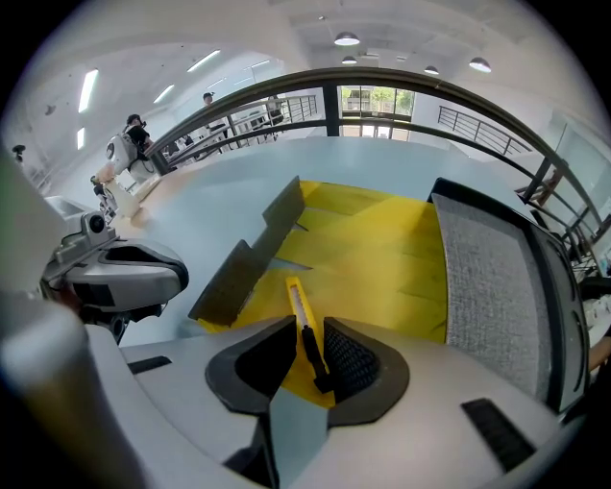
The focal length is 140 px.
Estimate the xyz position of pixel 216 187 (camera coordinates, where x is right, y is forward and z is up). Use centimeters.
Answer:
(-24.0, 34.5, 15.4)

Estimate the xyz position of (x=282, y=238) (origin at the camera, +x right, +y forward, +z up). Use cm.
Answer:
(-2.7, 17.4, 0.7)

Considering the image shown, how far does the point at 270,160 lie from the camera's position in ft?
1.259

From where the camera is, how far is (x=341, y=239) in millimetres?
163

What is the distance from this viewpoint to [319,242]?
0.166 meters

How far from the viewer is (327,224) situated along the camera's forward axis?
180 millimetres

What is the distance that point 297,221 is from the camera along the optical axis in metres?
0.190

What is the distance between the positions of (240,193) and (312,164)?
178 millimetres

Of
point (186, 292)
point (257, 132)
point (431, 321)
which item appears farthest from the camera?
point (257, 132)

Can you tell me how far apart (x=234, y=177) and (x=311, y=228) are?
0.319 meters

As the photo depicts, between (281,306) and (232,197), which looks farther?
(232,197)

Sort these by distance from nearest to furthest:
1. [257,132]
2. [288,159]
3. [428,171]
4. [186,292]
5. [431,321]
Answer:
[431,321] < [186,292] < [428,171] < [288,159] < [257,132]

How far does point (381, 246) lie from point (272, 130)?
793mm

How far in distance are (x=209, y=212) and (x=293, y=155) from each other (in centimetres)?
27.6

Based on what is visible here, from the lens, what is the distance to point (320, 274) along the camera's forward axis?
0.473 ft

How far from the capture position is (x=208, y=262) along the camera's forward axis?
0.191 meters

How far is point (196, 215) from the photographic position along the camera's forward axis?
280mm

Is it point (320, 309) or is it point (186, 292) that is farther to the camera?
point (186, 292)

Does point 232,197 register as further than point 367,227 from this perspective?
Yes

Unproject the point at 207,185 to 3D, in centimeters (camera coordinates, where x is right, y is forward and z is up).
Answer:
(-29.7, 37.4, 17.7)

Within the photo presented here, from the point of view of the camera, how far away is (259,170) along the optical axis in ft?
1.158

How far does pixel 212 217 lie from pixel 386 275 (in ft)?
1.003

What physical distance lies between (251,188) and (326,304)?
0.282m
